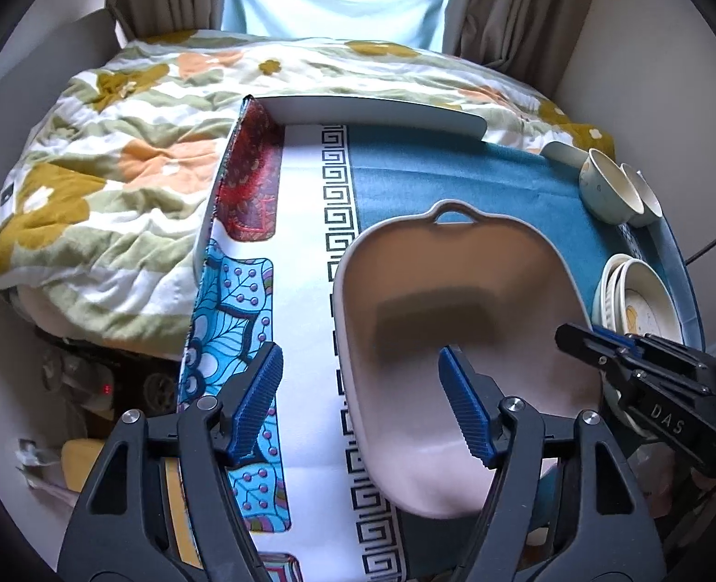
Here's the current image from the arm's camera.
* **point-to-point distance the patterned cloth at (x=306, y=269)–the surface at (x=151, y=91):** 78 centimetres
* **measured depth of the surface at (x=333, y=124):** 26 centimetres
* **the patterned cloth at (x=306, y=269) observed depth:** 19 centimetres
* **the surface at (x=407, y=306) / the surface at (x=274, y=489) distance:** 14 centimetres
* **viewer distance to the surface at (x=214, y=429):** 7 centimetres
